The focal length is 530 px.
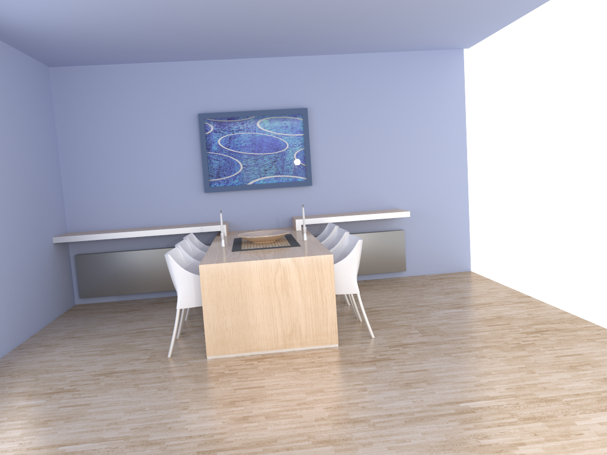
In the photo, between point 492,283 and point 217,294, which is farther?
point 492,283

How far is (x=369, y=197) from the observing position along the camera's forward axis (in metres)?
6.33

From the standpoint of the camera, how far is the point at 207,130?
6.00 meters

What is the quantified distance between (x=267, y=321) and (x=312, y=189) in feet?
8.53

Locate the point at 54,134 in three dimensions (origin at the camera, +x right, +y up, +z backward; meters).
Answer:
(-2.77, 1.03, -5.86)

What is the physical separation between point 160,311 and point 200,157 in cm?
182

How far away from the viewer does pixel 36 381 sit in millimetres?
3720

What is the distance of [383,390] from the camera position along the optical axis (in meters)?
3.18

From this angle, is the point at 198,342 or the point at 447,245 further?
the point at 447,245

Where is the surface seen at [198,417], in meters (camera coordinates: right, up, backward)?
(-0.59, -1.08, -2.98)

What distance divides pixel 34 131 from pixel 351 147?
3425 millimetres

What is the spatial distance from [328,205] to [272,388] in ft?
10.7

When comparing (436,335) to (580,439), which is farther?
(436,335)

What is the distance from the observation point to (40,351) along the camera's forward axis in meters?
4.40

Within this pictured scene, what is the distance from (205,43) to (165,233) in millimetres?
2021

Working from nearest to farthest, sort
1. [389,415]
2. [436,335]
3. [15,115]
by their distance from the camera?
[389,415] → [436,335] → [15,115]

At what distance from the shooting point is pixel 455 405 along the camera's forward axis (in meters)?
2.93

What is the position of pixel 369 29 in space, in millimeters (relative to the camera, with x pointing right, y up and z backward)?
(642, 1937, -5150)

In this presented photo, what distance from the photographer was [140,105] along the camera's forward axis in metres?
5.97

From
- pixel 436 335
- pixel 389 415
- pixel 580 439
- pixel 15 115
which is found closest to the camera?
pixel 580 439

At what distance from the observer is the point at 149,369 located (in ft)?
12.5

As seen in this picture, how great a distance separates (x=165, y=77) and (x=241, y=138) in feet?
3.60

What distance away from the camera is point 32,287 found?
4.99 meters
